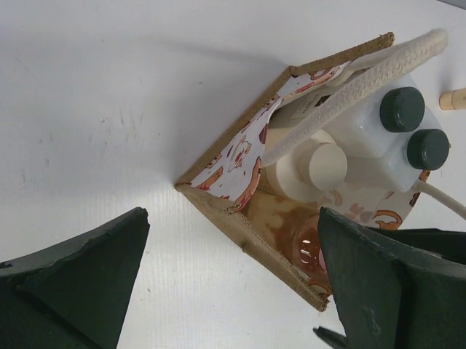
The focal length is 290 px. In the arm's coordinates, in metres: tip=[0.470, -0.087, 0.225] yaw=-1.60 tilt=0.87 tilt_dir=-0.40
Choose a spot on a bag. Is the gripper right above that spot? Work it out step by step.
Bag: pixel (271, 225)
Spot straight below the gripper: (167, 179)
Gap right in the image ≈ 0.064 m
Gap up in the image ≈ -0.030 m
Image right, in the arm's axes = (cos(yaw), sin(yaw)) = (cos(-1.60), sin(-1.60)) = (-0.029, -1.000)
Image up, in the arm's axes = (-sin(yaw), cos(yaw)) = (1.000, -0.029)
Move = gap right × image right + gap up × image up = 0.064 × (-0.029, -1.000) + (-0.030) × (1.000, -0.029) = (-0.032, -0.063) m
Goal = tip + move = (0.470, -0.087) + (-0.032, -0.063) = (0.438, -0.150) m
Length of the move = √((-0.032)² + (-0.063)²) = 0.071 m
Lined up (within 0.02 m)? 0.071 ≥ 0.02, so no
